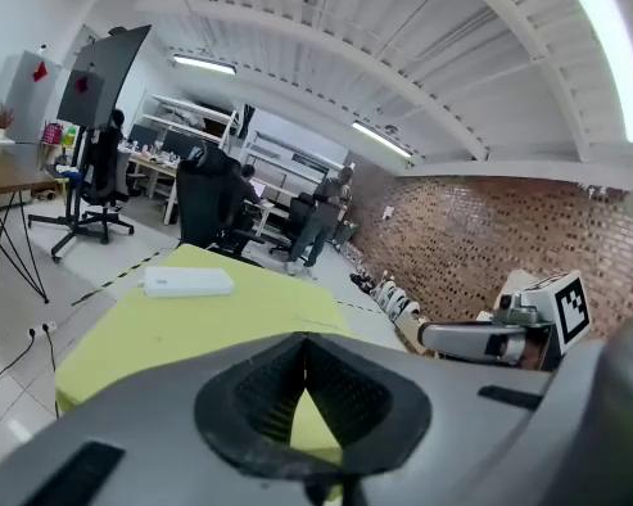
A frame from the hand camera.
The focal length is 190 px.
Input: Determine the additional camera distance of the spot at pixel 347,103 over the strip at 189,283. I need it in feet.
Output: about 8.2 ft
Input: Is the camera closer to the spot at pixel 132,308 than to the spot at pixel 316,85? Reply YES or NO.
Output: YES
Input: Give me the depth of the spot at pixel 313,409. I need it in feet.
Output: about 1.0 ft
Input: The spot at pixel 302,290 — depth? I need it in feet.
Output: about 2.4 ft
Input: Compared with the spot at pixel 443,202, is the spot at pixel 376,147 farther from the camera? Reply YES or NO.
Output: YES
